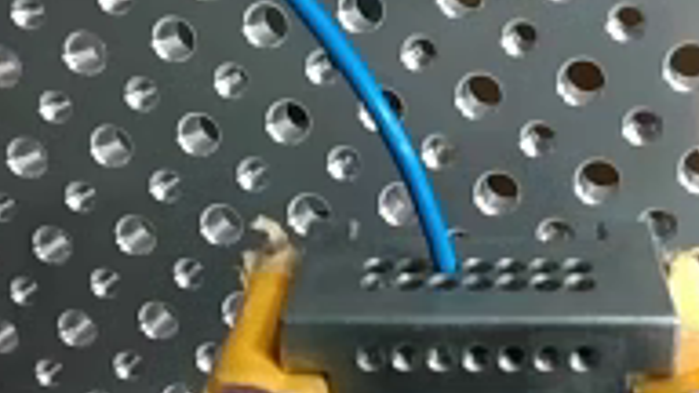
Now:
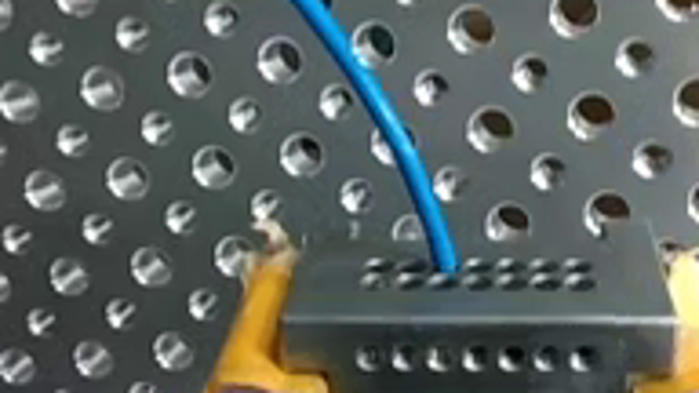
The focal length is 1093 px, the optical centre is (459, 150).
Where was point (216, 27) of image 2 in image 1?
out of view
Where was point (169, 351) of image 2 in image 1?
[153, 320]
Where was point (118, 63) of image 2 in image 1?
[101, 27]
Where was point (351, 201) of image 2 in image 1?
[337, 169]
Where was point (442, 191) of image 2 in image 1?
[429, 159]
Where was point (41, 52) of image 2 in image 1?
[23, 16]
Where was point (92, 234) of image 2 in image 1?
[75, 202]
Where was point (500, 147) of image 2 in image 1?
[488, 113]
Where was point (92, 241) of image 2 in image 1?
[75, 209]
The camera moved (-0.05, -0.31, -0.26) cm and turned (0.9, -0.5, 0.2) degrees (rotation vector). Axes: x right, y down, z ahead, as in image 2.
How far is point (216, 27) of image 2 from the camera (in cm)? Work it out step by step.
Same point in image 1: out of view, so can't triangulate
Estimated depth ≈ 22.2 cm
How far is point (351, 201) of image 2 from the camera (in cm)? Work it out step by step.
Same point in image 1: (337, 169)
Lens distortion: small
Corrected for the turn = (337, 169) rotated by (-0.9, 0.5, -0.2) degrees = (347, 187)
Disparity in y = 187 − 201 = -14 px
Pixels from centre = 187 − 150 = 37 px
Depth = (focal length × move down − pixels from centre × move ahead) ÷ disparity = (1093 × (-0.31) − 37 × (-0.26)) ÷ (-14) = (-338.83 − (-9.62)) ÷ (-14) = -329.21 ÷ (-14) = 23.5 cm
